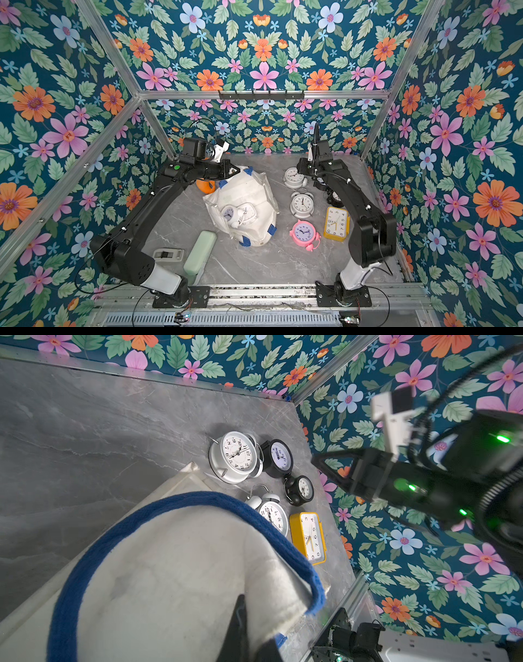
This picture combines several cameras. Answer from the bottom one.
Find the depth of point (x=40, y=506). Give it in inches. 10.1 inches.
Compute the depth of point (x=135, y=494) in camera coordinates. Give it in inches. 13.0 inches.
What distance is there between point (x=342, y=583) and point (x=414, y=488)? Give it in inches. 20.0 inches.
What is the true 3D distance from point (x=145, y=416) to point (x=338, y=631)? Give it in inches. 27.5 inches.
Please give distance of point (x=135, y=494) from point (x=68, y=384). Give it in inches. 8.1 inches.
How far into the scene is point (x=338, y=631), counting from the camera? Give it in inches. 20.0 inches.
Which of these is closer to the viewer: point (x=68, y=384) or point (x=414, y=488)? Point (x=414, y=488).
